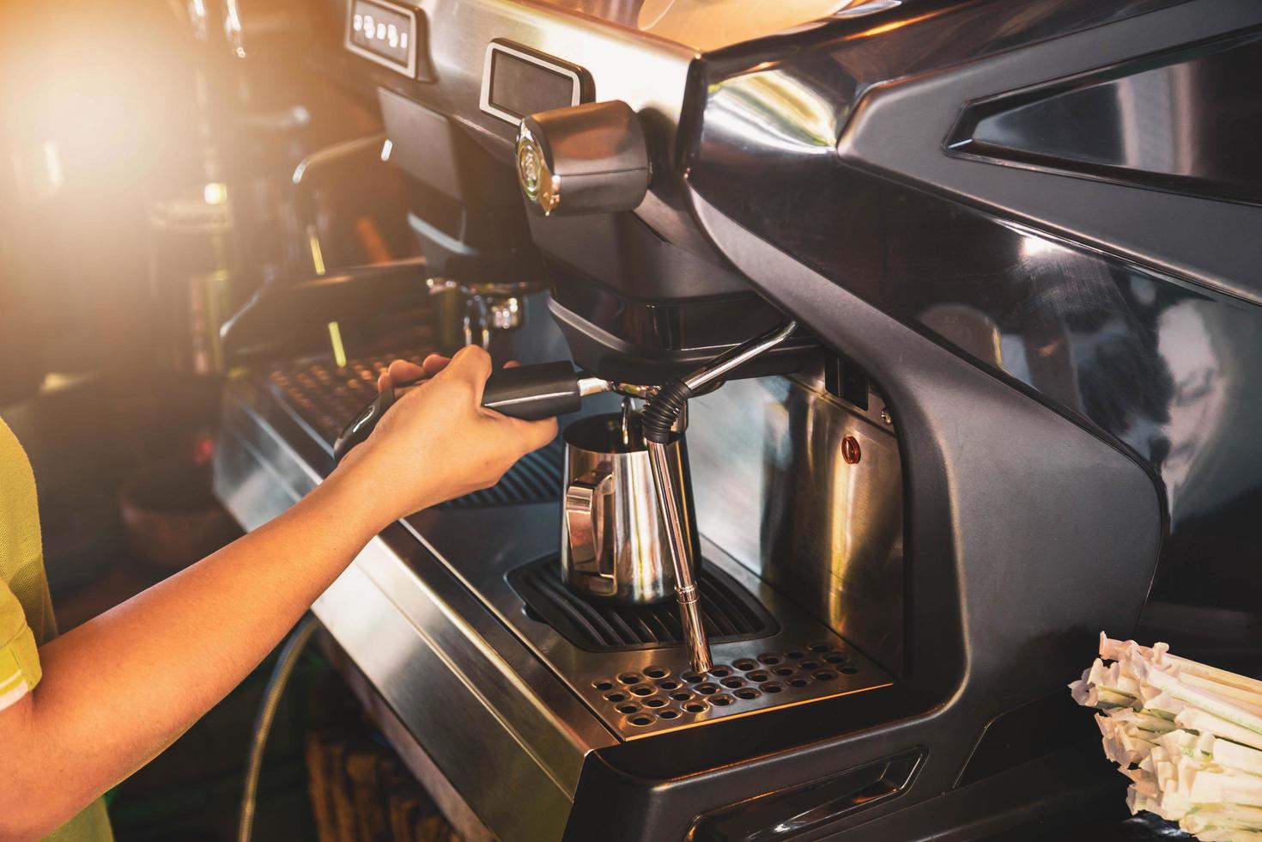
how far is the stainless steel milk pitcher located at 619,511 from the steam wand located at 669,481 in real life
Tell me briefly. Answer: Straight line: 92 millimeters.
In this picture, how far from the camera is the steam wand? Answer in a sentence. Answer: The depth is 1032 millimeters.
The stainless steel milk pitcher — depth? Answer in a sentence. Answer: The camera is 1117 millimeters from the stainless steel milk pitcher.
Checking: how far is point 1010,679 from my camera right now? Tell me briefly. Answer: About 1047 millimeters from the camera.
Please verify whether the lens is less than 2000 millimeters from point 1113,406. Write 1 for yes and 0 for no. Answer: 1
